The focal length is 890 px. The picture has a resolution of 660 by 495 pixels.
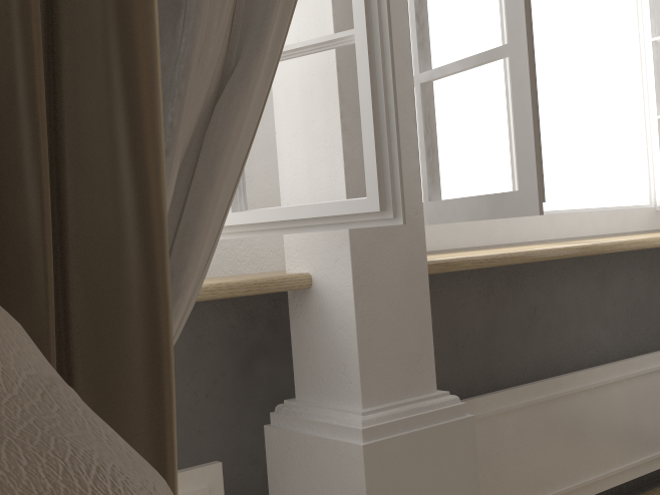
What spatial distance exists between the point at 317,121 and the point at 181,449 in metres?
0.72

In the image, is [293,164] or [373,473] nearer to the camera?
[373,473]

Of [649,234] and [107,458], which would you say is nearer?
[107,458]

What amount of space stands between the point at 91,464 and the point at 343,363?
1479mm

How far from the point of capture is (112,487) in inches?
8.2

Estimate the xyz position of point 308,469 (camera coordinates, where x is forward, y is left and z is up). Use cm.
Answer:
(170, 4, -43)

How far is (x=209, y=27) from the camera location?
3.39 ft

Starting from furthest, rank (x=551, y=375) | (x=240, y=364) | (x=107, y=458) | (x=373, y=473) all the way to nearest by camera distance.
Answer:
(x=551, y=375), (x=240, y=364), (x=373, y=473), (x=107, y=458)

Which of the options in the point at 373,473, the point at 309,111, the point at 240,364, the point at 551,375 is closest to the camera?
the point at 373,473

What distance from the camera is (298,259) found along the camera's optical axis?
1.76 meters

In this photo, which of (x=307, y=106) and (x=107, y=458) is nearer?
(x=107, y=458)

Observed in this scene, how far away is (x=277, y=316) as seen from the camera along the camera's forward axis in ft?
6.50

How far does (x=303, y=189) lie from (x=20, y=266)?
935mm

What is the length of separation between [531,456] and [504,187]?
826mm

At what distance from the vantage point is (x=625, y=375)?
8.67 feet

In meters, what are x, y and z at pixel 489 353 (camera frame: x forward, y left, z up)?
(2.44, -0.43, -0.29)

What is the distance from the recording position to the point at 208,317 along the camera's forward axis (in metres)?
1.87

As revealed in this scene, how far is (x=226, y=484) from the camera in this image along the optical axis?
1.88 metres

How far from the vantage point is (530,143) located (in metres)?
1.68

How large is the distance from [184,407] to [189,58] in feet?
3.27

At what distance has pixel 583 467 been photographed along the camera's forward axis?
2505mm

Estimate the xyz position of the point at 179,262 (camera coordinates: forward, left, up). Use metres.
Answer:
(1.00, 0.17, -0.02)

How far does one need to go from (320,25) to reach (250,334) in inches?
26.7
